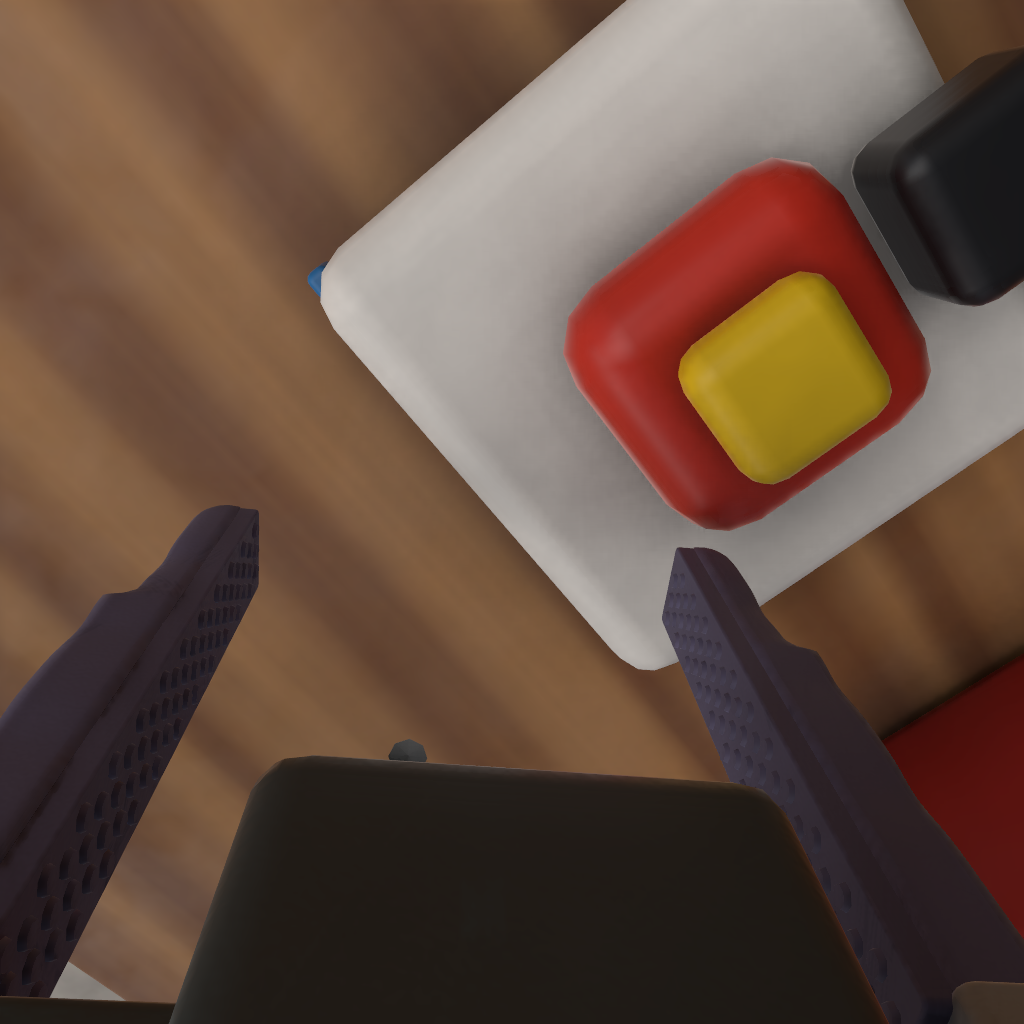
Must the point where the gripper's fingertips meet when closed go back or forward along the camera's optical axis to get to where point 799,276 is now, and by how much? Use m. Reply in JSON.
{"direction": "back", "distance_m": 0.028}

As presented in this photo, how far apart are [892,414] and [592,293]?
0.203 ft

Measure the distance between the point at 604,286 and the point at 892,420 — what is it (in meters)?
0.062

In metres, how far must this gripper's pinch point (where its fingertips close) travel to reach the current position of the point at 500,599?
0.101

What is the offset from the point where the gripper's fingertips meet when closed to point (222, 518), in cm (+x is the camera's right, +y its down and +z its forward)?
(-4.4, -1.0, -1.5)

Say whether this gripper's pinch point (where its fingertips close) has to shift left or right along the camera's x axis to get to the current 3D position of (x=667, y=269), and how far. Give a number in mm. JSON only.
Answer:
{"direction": "right", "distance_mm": 37}

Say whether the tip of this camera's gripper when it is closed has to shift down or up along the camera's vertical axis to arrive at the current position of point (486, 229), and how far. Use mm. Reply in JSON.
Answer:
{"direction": "up", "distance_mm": 67}

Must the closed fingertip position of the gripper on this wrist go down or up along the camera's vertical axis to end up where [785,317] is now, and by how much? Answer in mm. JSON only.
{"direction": "up", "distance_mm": 42}

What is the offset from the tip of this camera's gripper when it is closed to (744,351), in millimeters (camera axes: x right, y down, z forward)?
(47, -37, -28)

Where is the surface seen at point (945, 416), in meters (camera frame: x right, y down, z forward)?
(0.097, -0.021, 0.189)

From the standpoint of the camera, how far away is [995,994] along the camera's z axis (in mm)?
75

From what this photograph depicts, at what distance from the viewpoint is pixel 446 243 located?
0.168 meters

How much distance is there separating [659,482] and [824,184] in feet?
0.201

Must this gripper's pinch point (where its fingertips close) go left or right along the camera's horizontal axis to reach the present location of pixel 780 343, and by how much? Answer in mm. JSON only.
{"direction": "right", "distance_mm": 53}

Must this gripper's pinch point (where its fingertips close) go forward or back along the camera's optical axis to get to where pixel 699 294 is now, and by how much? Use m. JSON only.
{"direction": "back", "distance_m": 0.018}

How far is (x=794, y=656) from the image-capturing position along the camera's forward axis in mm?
131

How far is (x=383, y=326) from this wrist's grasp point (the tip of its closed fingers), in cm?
5.2

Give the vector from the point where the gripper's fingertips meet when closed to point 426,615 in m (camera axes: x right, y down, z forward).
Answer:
(-0.018, 0.022, 0.100)

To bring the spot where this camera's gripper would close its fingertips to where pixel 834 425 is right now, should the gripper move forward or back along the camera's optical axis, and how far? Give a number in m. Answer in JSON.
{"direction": "back", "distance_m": 0.023}

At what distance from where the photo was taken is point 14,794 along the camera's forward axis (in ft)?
0.279
